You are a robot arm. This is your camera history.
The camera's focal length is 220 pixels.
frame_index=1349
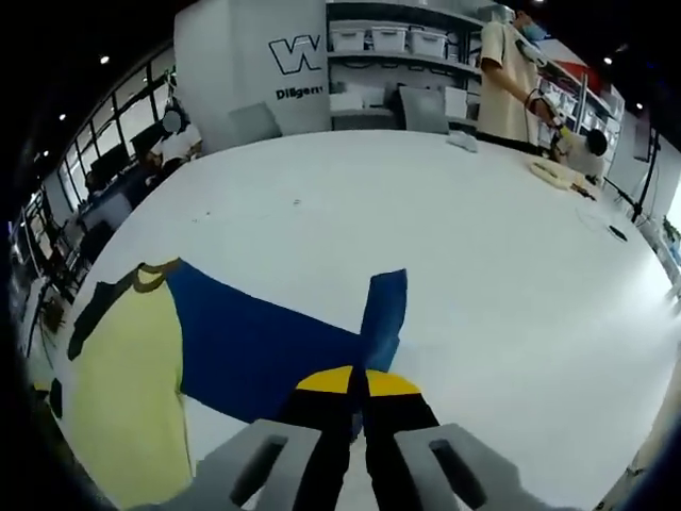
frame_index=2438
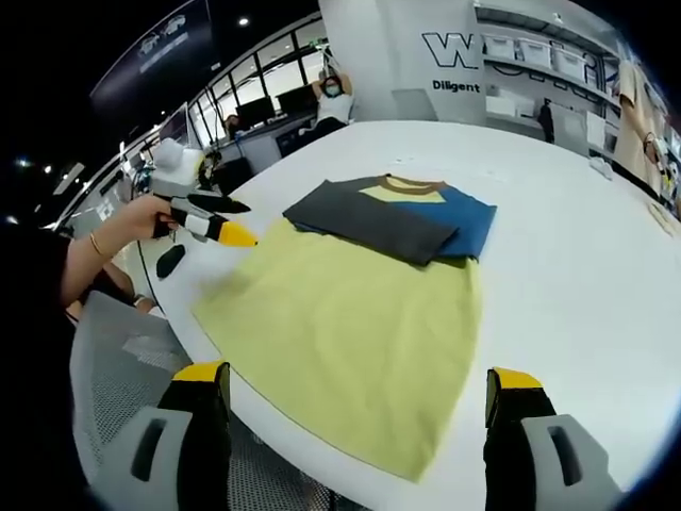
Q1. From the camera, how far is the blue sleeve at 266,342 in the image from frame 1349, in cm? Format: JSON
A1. {"value_cm": 20.0}

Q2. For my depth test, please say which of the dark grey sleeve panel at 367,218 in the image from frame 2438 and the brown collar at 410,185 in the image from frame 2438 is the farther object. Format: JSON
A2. {"value": "brown collar"}

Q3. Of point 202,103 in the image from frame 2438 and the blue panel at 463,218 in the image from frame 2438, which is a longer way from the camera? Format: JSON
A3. {"value": "point 202,103 in the image from frame 2438"}

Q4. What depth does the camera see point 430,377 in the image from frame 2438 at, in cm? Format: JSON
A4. {"value_cm": 17.4}

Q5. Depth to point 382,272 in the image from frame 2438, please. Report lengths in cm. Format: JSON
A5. {"value_cm": 27.0}

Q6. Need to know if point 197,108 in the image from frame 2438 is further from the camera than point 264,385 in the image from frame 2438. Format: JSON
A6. {"value": true}

